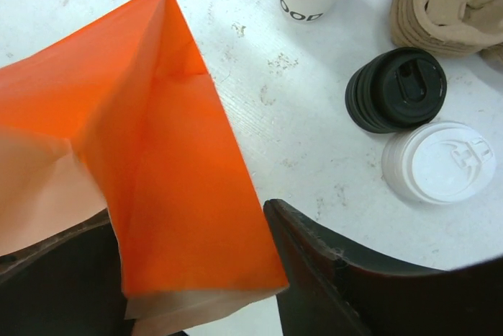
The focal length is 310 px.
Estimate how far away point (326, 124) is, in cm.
39.1
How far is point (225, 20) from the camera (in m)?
0.399
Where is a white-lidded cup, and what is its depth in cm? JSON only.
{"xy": [438, 162], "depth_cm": 32.3}
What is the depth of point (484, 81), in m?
0.378
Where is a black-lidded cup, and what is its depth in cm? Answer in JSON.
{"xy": [396, 88], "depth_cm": 32.0}
